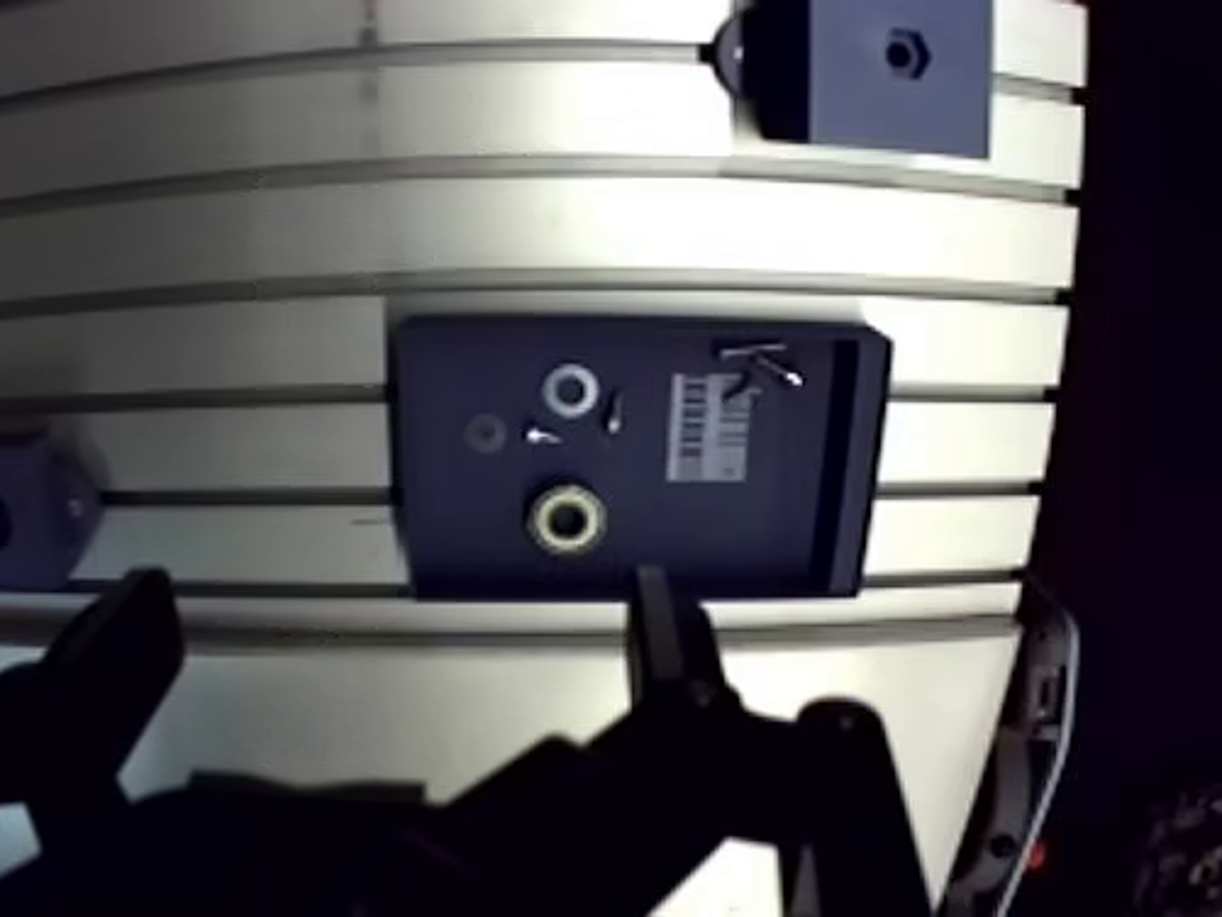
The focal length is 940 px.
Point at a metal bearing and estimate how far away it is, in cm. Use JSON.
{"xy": [569, 510], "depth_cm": 42.8}
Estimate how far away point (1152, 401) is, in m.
1.409
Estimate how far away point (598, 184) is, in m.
0.383
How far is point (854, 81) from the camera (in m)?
0.304
